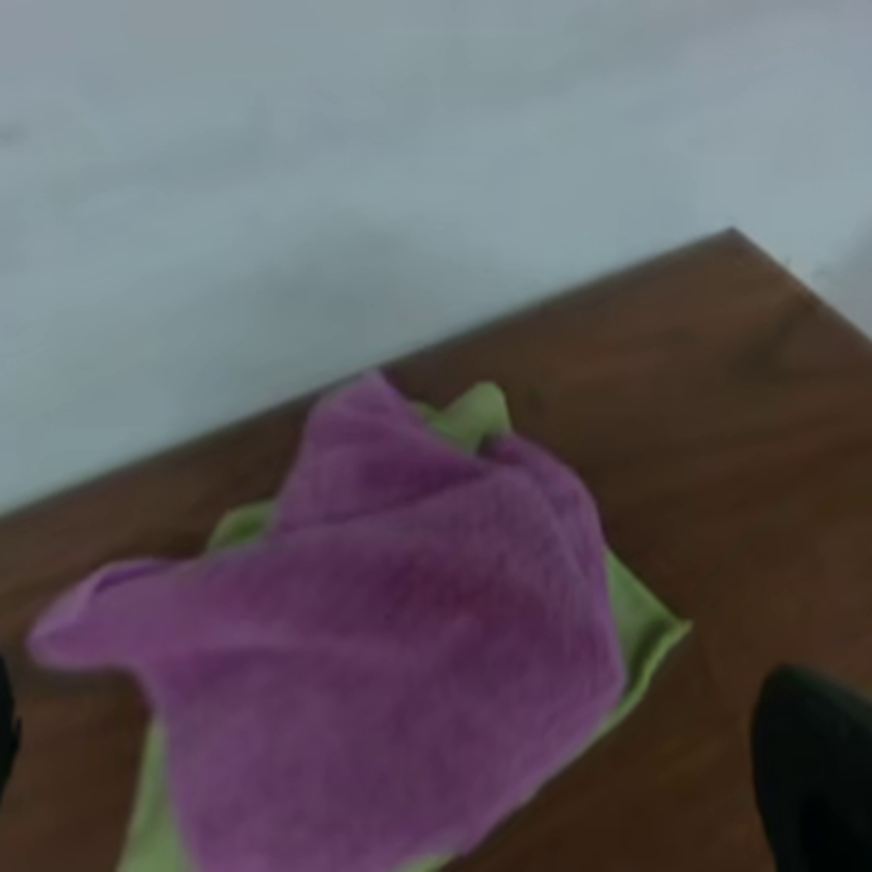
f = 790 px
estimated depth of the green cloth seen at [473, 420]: 373 millimeters
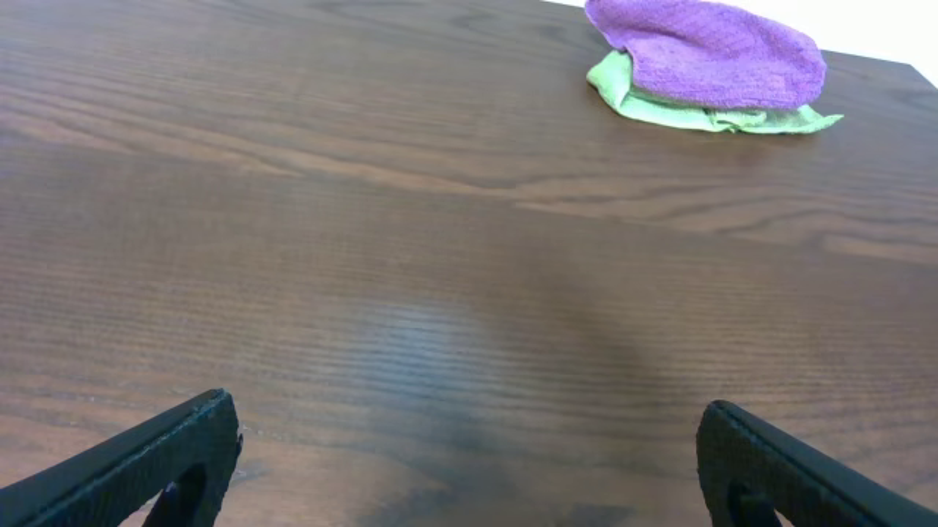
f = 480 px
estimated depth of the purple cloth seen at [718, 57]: 409 millimeters
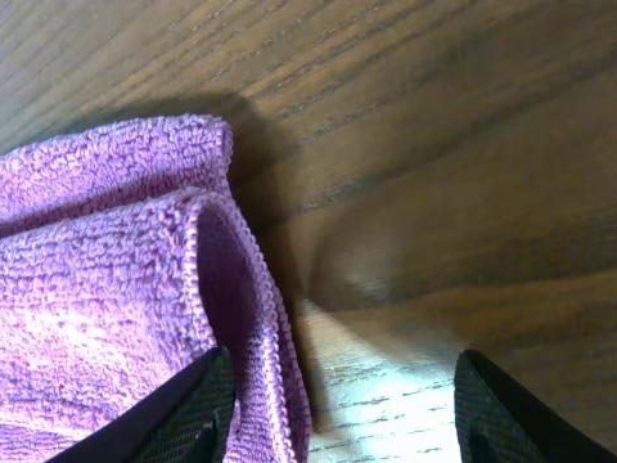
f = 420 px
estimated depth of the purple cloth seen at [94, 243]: 110 millimeters
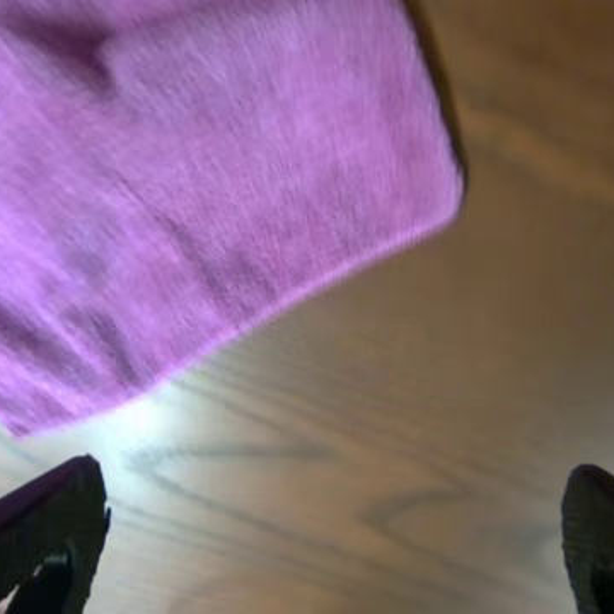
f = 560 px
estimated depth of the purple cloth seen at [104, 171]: 258 millimeters
